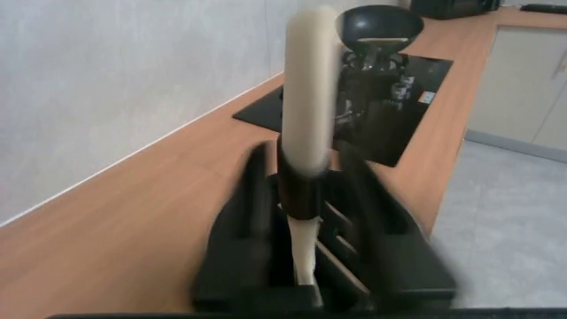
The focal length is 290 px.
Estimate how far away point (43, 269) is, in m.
0.393
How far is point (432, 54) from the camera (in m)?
1.016
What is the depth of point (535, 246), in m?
1.287
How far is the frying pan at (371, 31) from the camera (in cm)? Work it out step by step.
Physical size ≈ 24.4 cm
Opposite edges: (343, 31), (422, 31)
Apparent size = 422 − 343 = 79 px
Depth = focal length × physical size ÷ apparent size = 290 × 24.4 ÷ 79 = 89.6 cm
